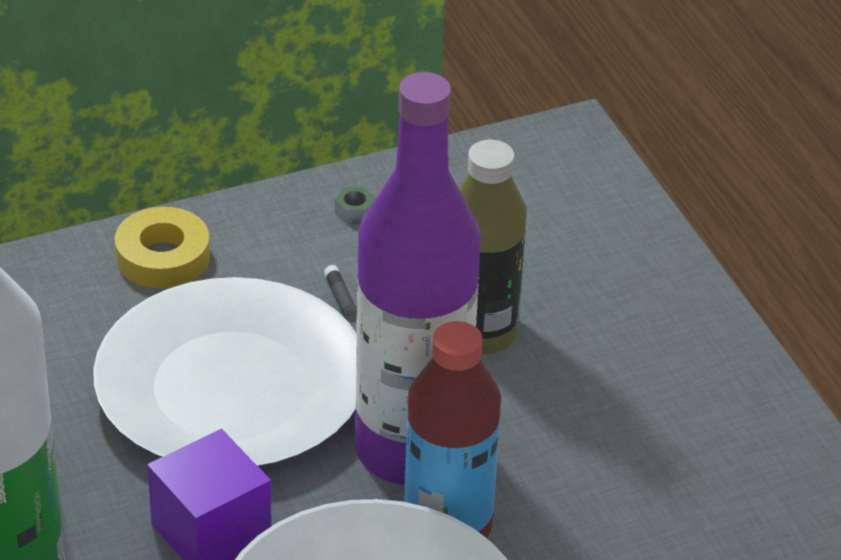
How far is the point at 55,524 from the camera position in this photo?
1543 millimetres

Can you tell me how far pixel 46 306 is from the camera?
5.914ft

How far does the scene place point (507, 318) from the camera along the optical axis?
1765 mm

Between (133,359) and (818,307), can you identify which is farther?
(818,307)

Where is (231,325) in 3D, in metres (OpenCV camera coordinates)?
(-0.131, 0.031, 1.785)

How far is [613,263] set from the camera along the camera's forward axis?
72.96 inches

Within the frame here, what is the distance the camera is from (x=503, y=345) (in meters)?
1.780

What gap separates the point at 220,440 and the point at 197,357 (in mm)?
142

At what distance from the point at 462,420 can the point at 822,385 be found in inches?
57.01

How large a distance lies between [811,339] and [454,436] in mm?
1498

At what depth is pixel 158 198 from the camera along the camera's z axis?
230.7 centimetres

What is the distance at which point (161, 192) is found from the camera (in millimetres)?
2304

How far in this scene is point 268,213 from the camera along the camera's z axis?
1884 mm

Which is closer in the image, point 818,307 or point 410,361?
point 410,361

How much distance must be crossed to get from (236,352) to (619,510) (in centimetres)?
29.2

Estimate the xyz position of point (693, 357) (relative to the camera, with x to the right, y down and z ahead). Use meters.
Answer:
(0.190, 0.054, 1.783)

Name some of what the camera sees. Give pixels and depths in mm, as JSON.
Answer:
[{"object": "block", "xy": [208, 499], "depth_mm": 1595}]
